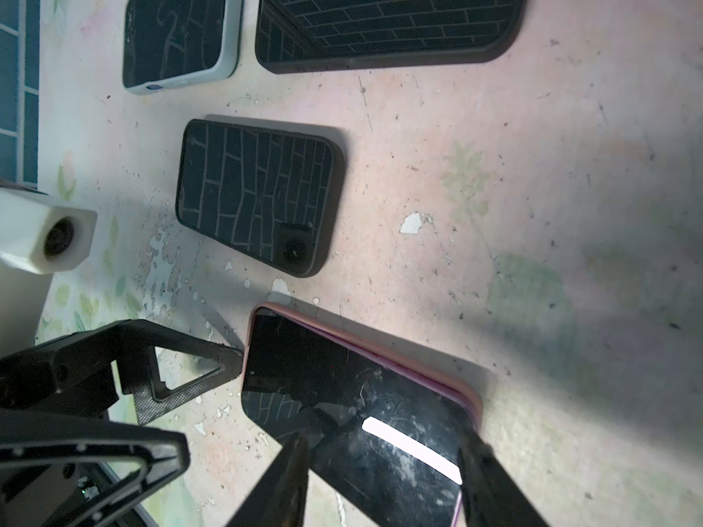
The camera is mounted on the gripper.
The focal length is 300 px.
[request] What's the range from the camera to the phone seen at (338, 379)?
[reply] 162 mm.
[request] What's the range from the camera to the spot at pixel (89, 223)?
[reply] 156 mm.
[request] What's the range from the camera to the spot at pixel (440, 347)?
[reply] 139 mm.
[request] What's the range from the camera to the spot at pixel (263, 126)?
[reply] 206 mm.
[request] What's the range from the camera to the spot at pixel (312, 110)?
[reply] 183 mm.
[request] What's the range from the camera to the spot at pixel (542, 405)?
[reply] 115 mm.
